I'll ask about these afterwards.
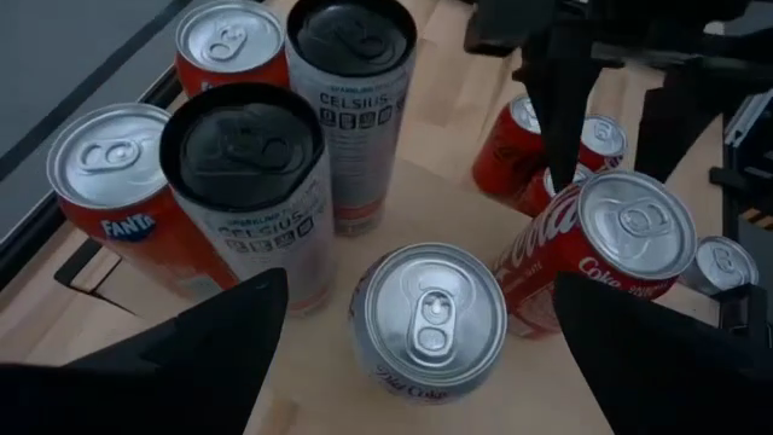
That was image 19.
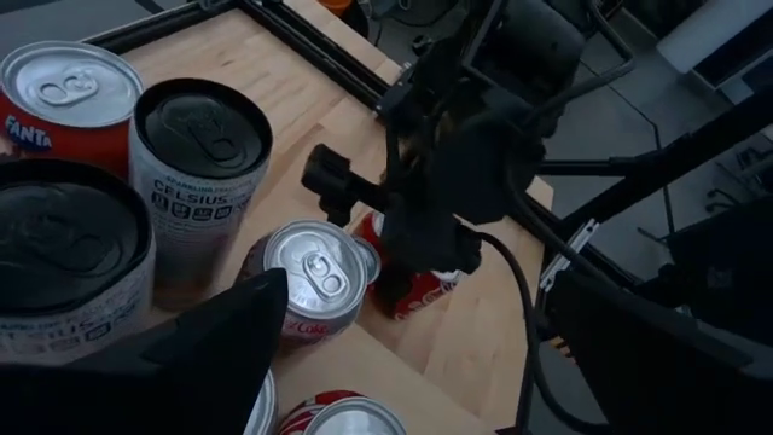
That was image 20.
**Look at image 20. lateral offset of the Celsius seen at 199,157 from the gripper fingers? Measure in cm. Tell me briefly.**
That's 8.7cm left.

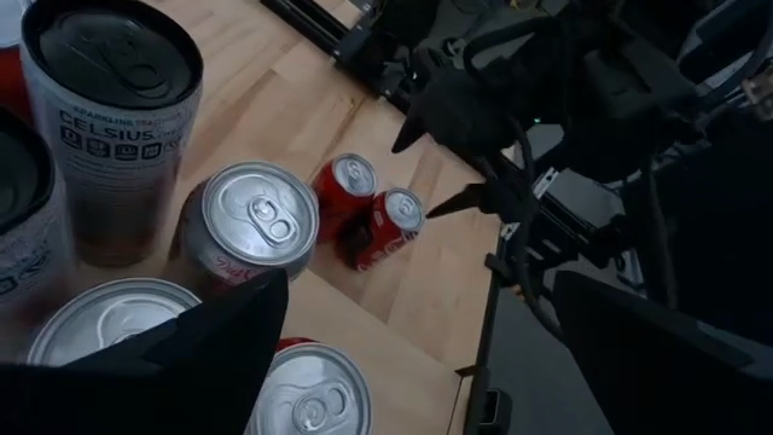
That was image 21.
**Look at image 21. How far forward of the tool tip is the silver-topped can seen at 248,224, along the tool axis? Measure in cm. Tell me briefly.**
I'd say 6.7cm.

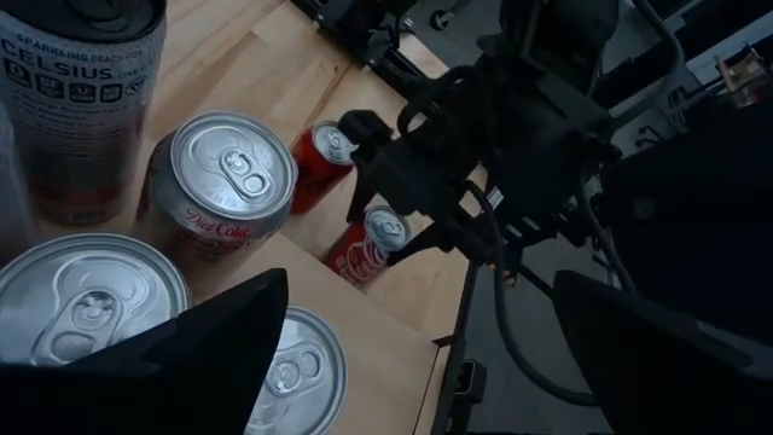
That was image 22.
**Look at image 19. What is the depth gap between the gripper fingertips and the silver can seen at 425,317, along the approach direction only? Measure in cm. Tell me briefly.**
Roughly 3.0cm.

